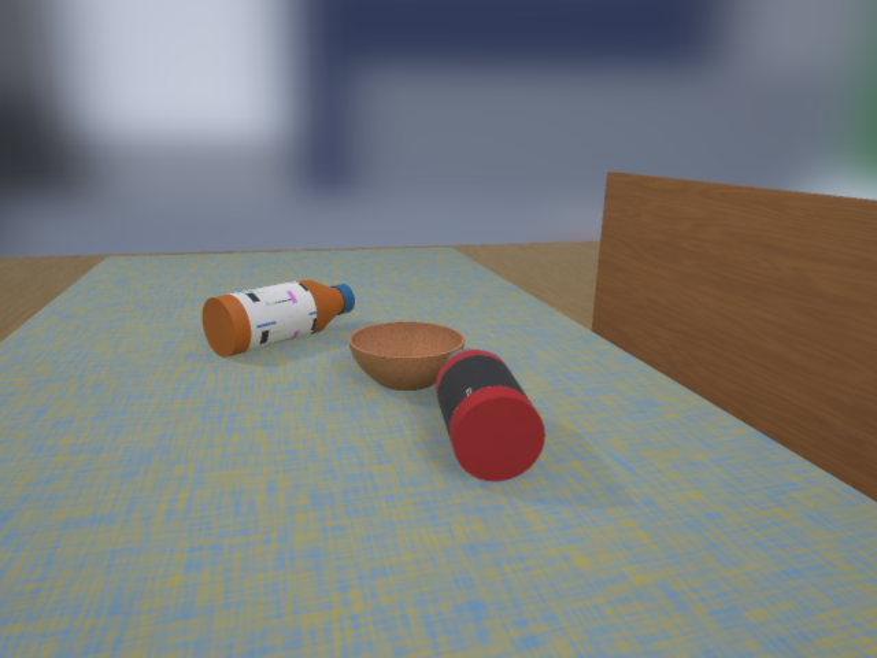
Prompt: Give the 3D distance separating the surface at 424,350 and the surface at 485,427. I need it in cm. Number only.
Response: 18.8

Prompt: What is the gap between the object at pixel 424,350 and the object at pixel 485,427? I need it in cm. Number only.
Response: 0.6

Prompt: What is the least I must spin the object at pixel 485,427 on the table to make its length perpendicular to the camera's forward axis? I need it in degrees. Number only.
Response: 83

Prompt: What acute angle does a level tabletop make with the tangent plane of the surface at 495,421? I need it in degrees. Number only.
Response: 90

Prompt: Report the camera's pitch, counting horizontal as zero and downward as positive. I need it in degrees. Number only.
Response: 17

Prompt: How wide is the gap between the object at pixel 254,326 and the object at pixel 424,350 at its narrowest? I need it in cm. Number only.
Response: 8.1

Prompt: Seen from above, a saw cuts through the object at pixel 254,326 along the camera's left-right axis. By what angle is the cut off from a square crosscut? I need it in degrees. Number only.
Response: 40

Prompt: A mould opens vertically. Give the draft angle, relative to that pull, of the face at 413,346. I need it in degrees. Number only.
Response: 35

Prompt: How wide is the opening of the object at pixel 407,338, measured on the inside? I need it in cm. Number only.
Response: 8.6

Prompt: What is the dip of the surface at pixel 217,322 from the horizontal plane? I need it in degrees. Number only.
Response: 90

